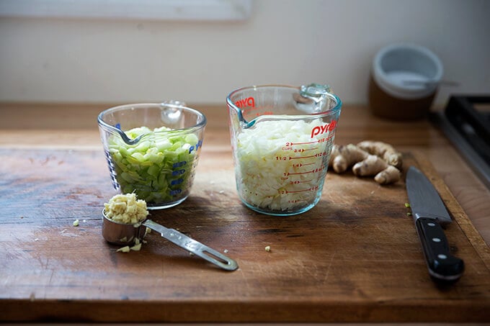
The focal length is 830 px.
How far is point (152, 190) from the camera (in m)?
0.80
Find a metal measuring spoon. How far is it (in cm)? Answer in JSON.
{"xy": [167, 233], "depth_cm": 74.6}
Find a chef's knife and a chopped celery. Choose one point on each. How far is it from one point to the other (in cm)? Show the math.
Chef's knife: pixel (431, 227), depth: about 75.8 cm
Chopped celery: pixel (156, 163), depth: about 78.4 cm
Gap across the image: about 26.1 cm
Depth gap = 78.4 - 75.8 = 2.6 cm
Straight-line distance = sqrt(gap across the image^2 + depth gap^2) = sqrt(26.1^2 + 2.6^2) = 26.2 cm
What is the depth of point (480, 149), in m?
0.97
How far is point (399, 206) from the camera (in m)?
0.84
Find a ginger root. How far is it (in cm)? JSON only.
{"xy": [368, 160], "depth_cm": 90.0}
